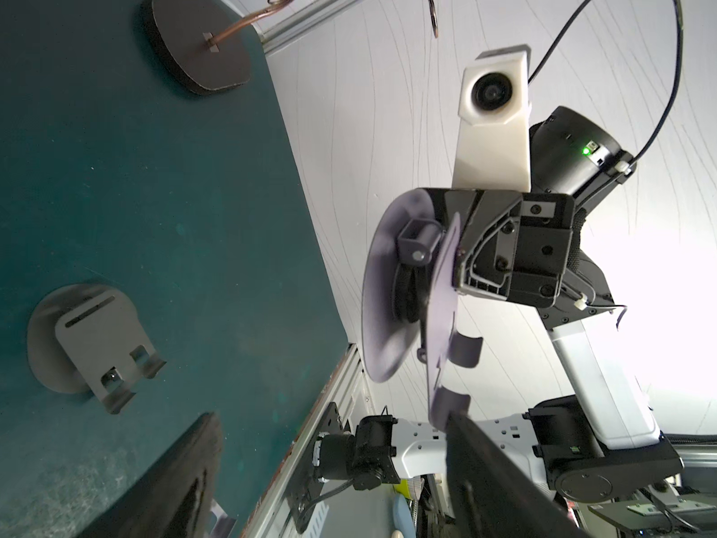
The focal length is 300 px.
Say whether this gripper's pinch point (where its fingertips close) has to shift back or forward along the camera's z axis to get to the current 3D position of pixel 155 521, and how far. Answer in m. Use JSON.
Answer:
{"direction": "back", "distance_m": 0.037}

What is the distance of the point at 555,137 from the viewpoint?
236 mm

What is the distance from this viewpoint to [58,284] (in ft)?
0.73

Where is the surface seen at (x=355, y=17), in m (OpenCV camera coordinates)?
(-0.008, -0.501, 0.627)

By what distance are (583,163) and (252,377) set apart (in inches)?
16.55

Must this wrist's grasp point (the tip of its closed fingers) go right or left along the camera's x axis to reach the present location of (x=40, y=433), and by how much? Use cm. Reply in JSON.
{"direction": "left", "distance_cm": 21.9}

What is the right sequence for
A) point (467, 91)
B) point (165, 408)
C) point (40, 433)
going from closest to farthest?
point (467, 91) < point (40, 433) < point (165, 408)

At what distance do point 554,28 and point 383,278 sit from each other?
69.3 cm

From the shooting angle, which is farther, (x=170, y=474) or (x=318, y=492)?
(x=318, y=492)

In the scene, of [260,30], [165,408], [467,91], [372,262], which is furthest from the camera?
[260,30]

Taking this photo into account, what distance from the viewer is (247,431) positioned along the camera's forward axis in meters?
0.39

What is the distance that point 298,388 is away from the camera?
51.7 cm

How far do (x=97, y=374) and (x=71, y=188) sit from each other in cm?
15.1

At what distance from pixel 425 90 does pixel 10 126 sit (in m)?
0.64

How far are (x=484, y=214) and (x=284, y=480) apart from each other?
1.465ft

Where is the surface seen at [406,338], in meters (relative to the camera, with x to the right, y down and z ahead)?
(0.022, 0.030, 0.145)

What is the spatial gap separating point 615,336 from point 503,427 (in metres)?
0.20

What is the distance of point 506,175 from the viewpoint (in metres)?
0.19

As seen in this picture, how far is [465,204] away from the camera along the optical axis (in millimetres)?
183

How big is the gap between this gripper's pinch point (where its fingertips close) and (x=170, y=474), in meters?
0.05

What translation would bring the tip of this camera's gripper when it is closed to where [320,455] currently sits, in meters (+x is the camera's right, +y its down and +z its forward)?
(-0.059, 0.243, 0.413)

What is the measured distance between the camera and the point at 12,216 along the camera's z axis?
0.665 ft

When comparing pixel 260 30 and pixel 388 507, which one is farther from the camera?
pixel 388 507

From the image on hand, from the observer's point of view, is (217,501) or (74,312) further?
(217,501)

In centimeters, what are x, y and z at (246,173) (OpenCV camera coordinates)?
(-19.0, -15.1, 49.0)

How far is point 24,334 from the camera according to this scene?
7.86 inches

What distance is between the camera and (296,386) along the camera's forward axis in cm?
51.5
